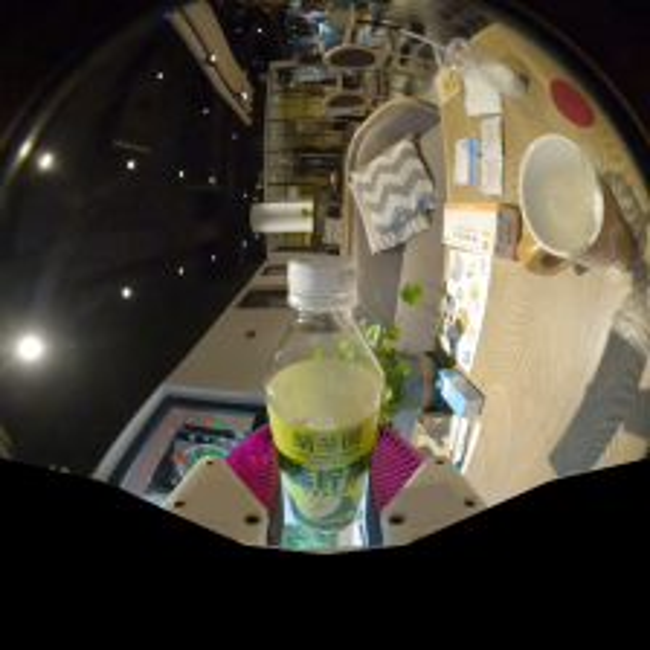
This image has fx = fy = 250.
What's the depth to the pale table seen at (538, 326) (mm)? 234 millimeters
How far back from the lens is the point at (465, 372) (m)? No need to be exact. 0.42 meters
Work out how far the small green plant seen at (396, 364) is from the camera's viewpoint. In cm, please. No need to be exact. 48 centimeters
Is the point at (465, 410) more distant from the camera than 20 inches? no
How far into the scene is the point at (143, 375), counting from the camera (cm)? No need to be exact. 211 centimeters
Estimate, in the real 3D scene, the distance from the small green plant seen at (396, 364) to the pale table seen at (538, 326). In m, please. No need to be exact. 0.29 meters
